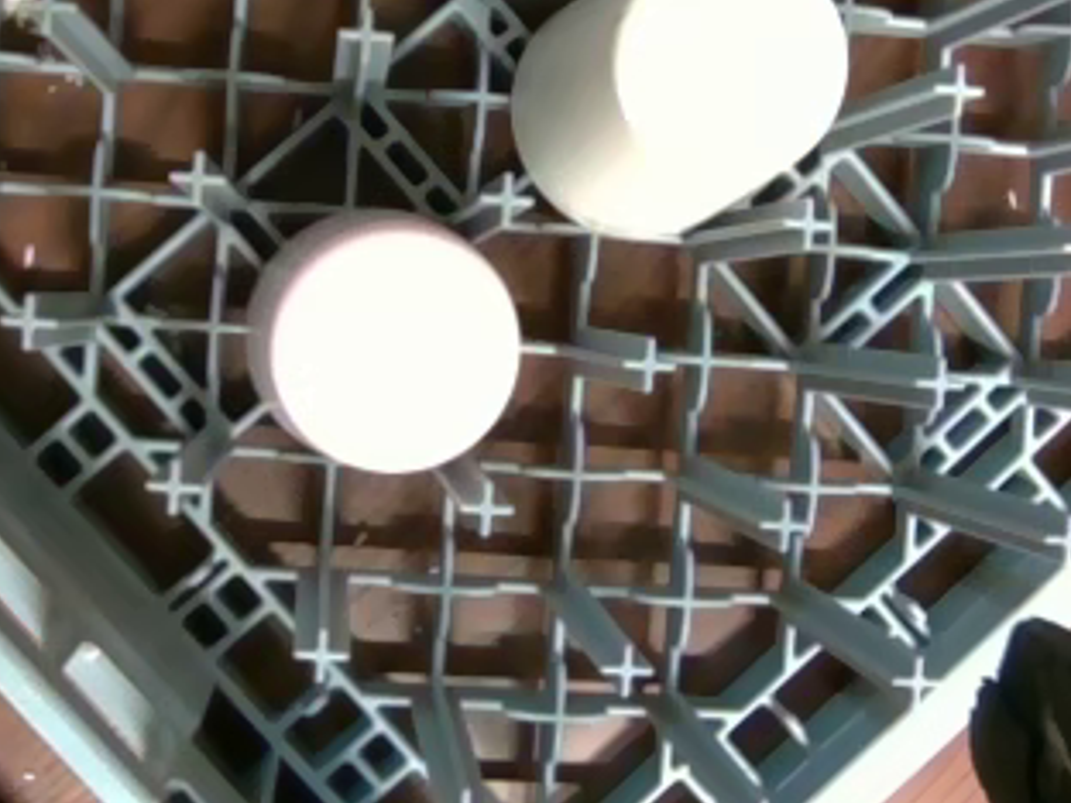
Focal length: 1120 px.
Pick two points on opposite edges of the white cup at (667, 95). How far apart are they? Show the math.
Actual size: about 9.0 cm
Opposite edges: (531, 172), (833, 2)
Size in pixels = sqrt((833 - 531)^2 + (172 - 2)^2) = 347 px
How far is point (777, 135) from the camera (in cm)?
26.1
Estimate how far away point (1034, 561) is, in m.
0.36
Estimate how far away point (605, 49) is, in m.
0.26
